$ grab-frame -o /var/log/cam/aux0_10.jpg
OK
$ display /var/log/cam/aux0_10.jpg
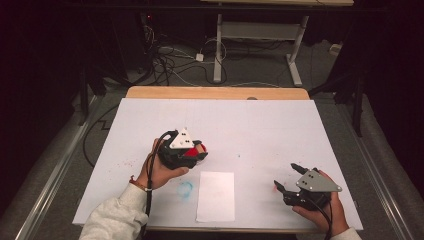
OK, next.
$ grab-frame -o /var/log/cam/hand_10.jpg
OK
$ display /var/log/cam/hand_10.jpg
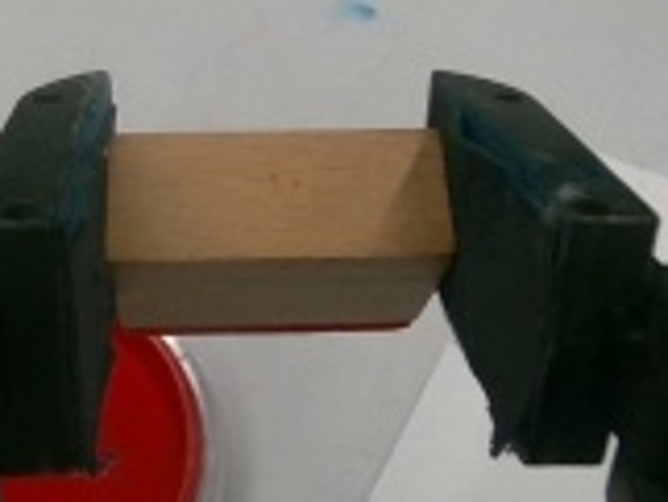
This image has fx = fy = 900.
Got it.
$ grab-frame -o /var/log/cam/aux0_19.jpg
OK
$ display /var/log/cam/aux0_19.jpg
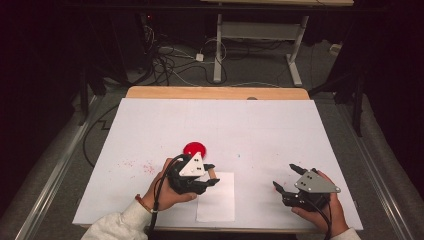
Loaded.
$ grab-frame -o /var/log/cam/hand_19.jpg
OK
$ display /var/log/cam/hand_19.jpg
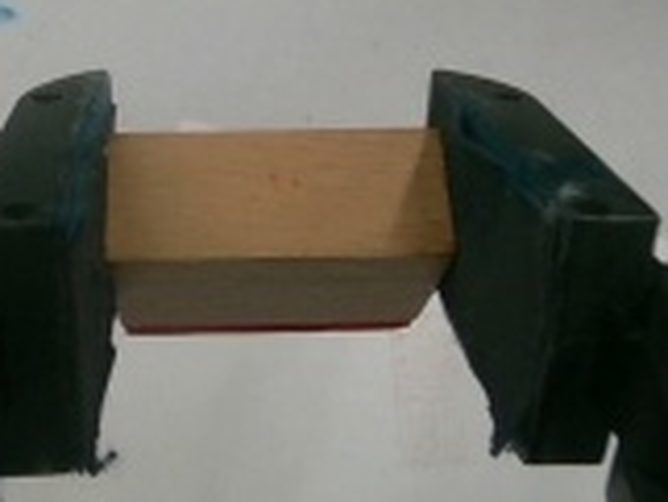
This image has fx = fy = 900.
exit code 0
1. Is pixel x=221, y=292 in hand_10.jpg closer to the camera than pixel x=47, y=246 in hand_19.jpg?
no
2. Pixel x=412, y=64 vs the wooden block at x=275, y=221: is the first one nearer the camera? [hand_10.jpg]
no
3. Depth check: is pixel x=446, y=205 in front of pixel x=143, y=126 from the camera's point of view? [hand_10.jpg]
yes
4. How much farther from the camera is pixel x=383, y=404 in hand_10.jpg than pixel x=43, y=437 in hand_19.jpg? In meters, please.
0.132 m
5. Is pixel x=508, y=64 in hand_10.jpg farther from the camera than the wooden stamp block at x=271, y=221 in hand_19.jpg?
yes
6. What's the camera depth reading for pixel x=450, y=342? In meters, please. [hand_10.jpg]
approx. 0.209 m
